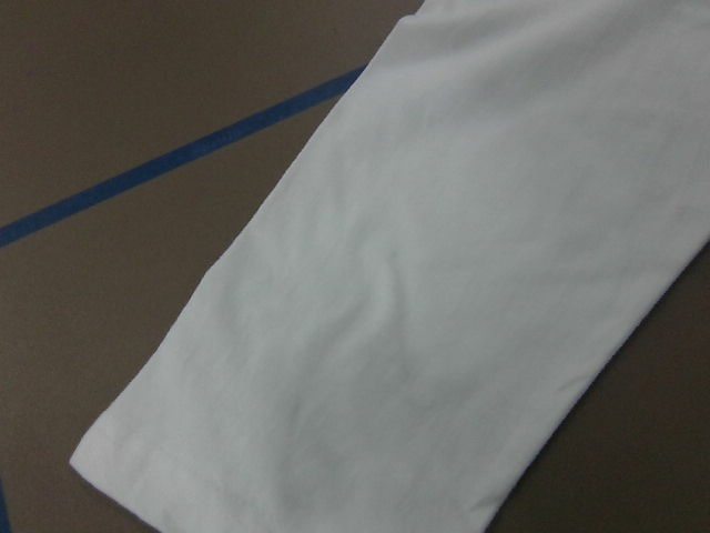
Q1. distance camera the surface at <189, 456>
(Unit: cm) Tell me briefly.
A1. Looking through the camera, the surface at <189, 456> is about 18.0 centimetres away.

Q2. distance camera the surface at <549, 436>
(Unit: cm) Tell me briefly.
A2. Looking through the camera, the surface at <549, 436> is about 17.4 centimetres away.

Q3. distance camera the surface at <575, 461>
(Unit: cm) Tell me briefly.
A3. Looking through the camera, the surface at <575, 461> is about 17.1 centimetres away.

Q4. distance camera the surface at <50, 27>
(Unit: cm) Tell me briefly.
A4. Looking through the camera, the surface at <50, 27> is about 27.2 centimetres away.

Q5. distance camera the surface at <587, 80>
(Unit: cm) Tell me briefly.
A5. Looking through the camera, the surface at <587, 80> is about 23.1 centimetres away.

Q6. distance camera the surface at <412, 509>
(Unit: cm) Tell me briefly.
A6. Looking through the camera, the surface at <412, 509> is about 16.9 centimetres away.

